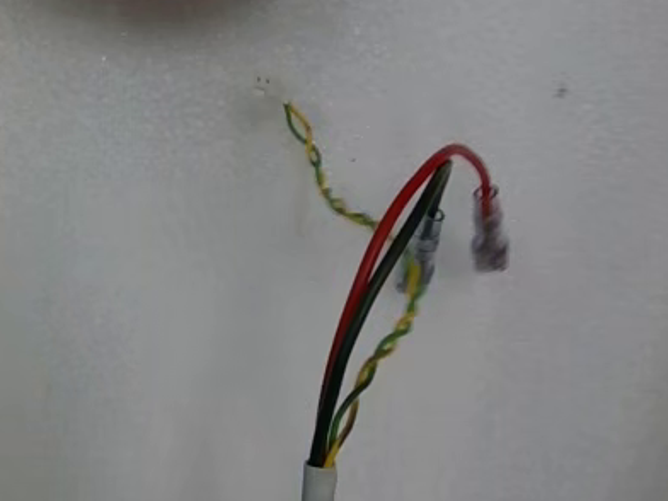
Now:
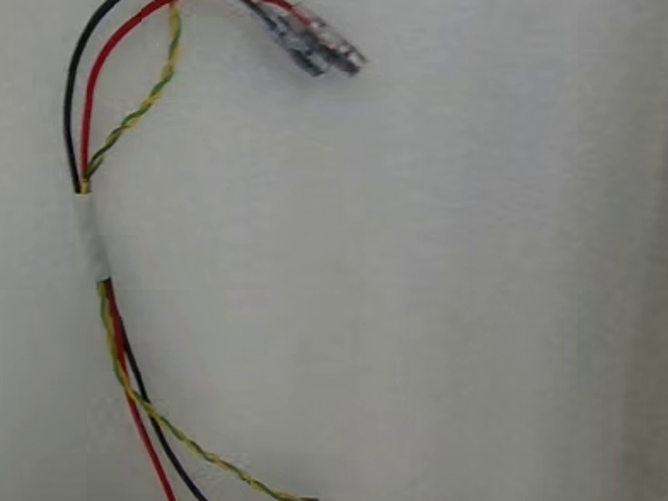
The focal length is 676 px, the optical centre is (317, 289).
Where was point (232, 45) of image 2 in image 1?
[301, 249]
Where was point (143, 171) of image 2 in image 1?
[175, 367]
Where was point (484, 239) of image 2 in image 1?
[528, 483]
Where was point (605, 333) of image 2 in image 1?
out of view
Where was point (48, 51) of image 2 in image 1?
[96, 225]
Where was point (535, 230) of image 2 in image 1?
[582, 480]
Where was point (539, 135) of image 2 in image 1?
[602, 384]
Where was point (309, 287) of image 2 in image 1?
out of view
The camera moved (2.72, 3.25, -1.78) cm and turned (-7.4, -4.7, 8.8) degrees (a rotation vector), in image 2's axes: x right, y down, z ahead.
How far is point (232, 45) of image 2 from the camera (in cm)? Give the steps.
In image 1: (301, 249)
Lens distortion: small
Corrected for the turn = (301, 249) rotated by (7.4, 4.7, -8.8) degrees = (344, 159)
Shift in y = 159 - 45 = 114 px
Pixels from centre = 159 - 289 = -130 px
Depth = (focal length * move down - pixels from centre * move ahead) / shift = (676 * 3.25 - (-130) * (-1.78)) / 114 = (2197 - 231.4) / 114 = 1965.6 / 114 = 17.2 cm
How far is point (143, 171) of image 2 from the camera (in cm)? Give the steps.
In image 1: (175, 367)
Lens distortion: small
Corrected for the turn = (175, 367) rotated by (7.4, 4.7, -8.8) degrees = (239, 295)
Shift in y = 295 - 171 = 124 px
Pixels from centre = 295 - 289 = 6 px
Depth = (focal length * move down - pixels from centre * move ahead) / shift = (676 * 3.25 - 6 * (-1.78)) / 124 = (2197 - (-10.68)) / 124 = 2207.68 / 124 = 17.8 cm
